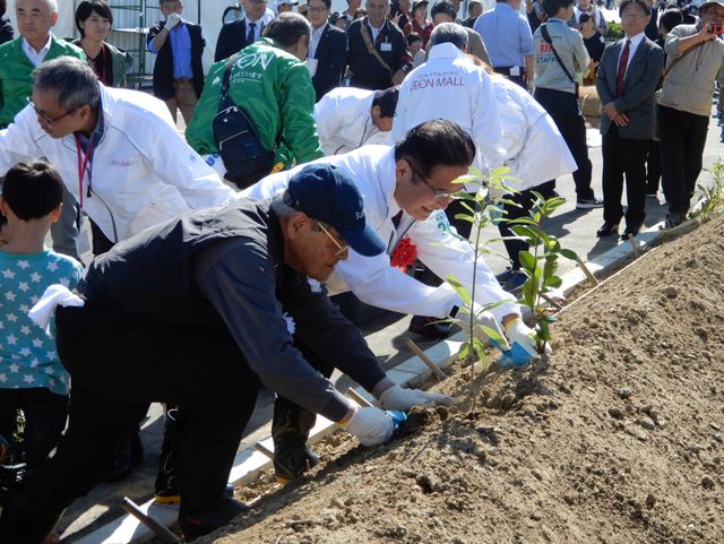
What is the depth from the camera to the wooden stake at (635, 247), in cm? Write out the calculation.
Edge pixels: (631, 235), (639, 255)
Physical span across the view ≈ 16.6 cm
Span in the image = √((639 - 631)² + (255 - 235)²) = 22 px
Focal length ≈ 1080 px
Depth = focal length · physical span / span in the image = 1080 · 16.6 / 22 = 814.9 cm
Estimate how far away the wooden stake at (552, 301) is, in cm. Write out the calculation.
Edge pixels: (541, 299), (565, 301)
Physical span across the view ≈ 14.3 cm
Span in the image = √((565 - 541)² + (301 - 299)²) = 24 px
Depth = focal length · physical span / span in the image = 1080 · 14.3 / 24 = 643.5 cm
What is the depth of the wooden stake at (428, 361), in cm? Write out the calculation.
Edge pixels: (405, 339), (444, 379)
Physical span across the view ≈ 28.4 cm
Span in the image = √((444 - 405)² + (379 - 339)²) = 56 px
Depth = focal length · physical span / span in the image = 1080 · 28.4 / 56 = 547.7 cm
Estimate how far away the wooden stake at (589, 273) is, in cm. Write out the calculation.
Edge pixels: (579, 261), (596, 285)
Physical span across the view ≈ 19.7 cm
Span in the image = √((596 - 579)² + (285 - 261)²) = 29 px
Depth = focal length · physical span / span in the image = 1080 · 19.7 / 29 = 733.7 cm
